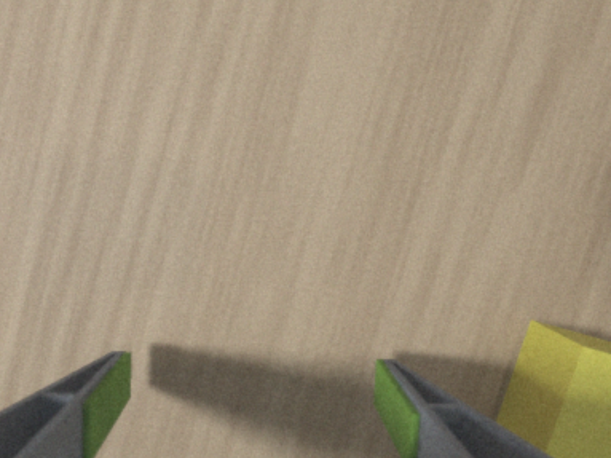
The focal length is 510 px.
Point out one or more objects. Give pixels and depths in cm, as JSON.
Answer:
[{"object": "block", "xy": [599, 414], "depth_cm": 12.5}]

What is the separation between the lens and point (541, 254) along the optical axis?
14.5 centimetres

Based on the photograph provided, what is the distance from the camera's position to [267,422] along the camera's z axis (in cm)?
14.4

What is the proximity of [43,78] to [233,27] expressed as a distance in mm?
52

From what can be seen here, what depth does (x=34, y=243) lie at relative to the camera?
0.441ft

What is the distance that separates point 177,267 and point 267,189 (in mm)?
32

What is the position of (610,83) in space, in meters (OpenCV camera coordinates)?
(0.080, -0.038, 0.142)

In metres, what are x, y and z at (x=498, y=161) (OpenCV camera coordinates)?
(0.051, -0.018, 0.142)

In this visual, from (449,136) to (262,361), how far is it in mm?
79

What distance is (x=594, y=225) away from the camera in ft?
0.477

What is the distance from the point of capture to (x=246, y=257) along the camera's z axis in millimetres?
139

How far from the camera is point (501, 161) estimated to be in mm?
142

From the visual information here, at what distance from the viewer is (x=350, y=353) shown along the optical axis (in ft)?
0.471

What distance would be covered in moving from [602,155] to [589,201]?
13 mm

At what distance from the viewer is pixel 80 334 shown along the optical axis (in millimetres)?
138
